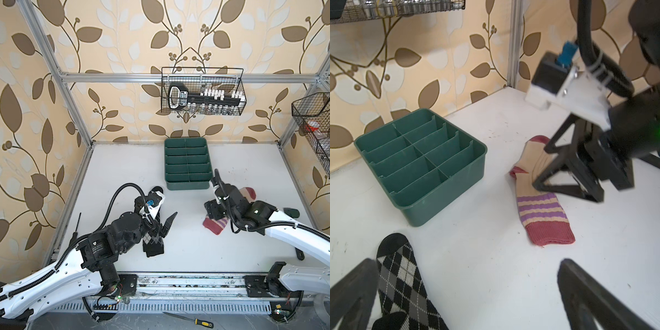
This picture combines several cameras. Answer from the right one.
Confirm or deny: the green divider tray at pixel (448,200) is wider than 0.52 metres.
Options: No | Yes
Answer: No
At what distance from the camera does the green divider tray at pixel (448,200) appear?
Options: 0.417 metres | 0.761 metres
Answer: 0.417 metres
